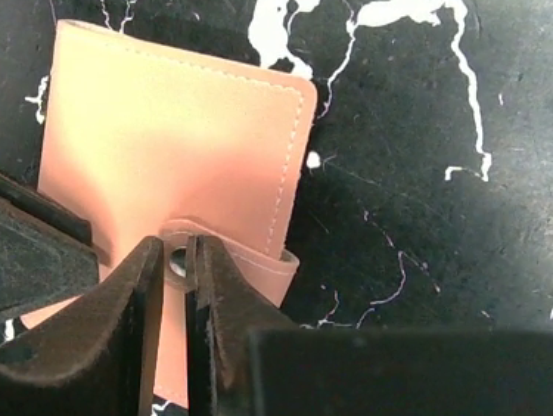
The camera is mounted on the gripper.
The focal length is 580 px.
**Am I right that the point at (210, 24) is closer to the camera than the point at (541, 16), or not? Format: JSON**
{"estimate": false}

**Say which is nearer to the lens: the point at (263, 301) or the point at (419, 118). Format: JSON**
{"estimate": "point at (263, 301)"}

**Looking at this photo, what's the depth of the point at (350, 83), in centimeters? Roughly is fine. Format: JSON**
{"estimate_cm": 15}

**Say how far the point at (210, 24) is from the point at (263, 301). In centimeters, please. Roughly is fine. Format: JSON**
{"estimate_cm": 9}

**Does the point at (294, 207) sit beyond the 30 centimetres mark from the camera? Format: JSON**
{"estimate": false}

